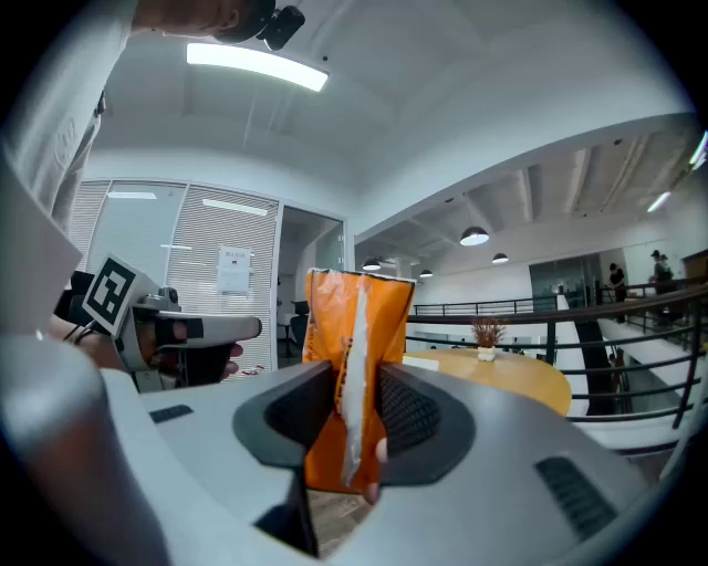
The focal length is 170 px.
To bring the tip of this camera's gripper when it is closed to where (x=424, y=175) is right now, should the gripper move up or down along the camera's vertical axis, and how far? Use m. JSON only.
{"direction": "up", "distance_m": 0.999}

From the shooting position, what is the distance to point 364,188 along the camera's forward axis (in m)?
2.015

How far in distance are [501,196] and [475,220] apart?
3.145 feet

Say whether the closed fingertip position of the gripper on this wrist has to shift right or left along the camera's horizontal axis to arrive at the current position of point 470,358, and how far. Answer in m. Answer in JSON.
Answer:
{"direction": "right", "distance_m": 0.651}

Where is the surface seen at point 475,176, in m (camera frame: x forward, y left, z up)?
(0.964, -0.880, 0.767)

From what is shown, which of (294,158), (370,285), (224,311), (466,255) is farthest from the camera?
(466,255)

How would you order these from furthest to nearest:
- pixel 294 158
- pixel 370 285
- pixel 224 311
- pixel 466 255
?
pixel 466 255 > pixel 294 158 > pixel 224 311 > pixel 370 285

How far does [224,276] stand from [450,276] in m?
5.677

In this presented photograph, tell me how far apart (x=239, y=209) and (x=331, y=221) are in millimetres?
1051

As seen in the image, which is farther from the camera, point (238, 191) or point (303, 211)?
point (303, 211)

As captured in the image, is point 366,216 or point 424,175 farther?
point 366,216

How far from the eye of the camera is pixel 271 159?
5.073 feet

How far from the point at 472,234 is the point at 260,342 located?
2.953 meters

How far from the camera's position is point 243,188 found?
1.377 metres

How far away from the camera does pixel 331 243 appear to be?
2.240 metres

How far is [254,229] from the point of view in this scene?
142.6 centimetres

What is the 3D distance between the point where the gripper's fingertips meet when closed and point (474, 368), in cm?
85.2

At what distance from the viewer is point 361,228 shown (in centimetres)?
204.3

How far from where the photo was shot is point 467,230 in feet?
7.165

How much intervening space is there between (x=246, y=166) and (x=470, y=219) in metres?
4.503

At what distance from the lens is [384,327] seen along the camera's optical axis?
104mm

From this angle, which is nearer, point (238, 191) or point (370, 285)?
point (370, 285)

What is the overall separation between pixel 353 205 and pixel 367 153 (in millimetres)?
757

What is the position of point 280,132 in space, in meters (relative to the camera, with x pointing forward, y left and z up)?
(1.616, 0.973, 1.899)

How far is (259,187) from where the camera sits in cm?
146.7

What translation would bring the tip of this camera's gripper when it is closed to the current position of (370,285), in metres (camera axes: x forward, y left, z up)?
(0.004, -0.016, 0.049)

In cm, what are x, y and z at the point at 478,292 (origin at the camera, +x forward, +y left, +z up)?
(435.1, -366.2, -38.1)
